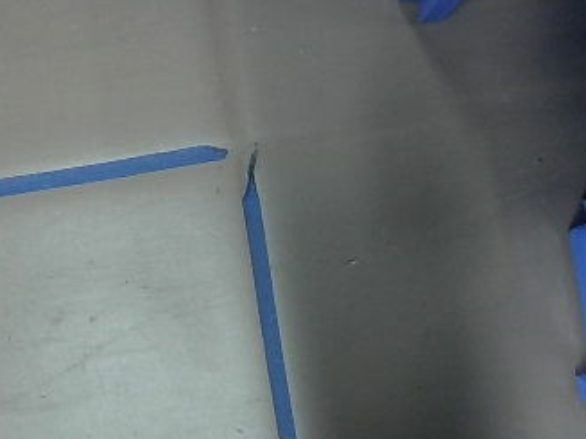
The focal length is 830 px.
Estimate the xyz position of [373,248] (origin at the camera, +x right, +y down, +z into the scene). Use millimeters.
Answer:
(45, 16, 470)

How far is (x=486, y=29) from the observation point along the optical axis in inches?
18.36

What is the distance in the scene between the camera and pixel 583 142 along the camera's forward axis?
0.468m

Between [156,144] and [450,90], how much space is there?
6.58 inches

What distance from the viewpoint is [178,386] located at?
473 millimetres

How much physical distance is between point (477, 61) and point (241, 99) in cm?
13.2

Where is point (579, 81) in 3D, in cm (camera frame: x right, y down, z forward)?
(15.7, -7.6, 46.7)

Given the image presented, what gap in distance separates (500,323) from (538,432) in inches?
2.58

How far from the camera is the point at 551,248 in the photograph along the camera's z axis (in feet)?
1.539

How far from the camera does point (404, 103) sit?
1.535ft

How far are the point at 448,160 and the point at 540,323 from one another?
0.343 feet

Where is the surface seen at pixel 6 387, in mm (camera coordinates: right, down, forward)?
(-168, 99, 474)

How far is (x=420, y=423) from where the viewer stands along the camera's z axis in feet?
1.550

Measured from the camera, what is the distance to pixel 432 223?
0.469 metres

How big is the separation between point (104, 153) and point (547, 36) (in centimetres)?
25.5

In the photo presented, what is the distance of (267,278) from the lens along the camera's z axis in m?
0.471

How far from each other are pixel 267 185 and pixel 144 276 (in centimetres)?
8.8

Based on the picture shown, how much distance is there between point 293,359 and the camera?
47.2cm
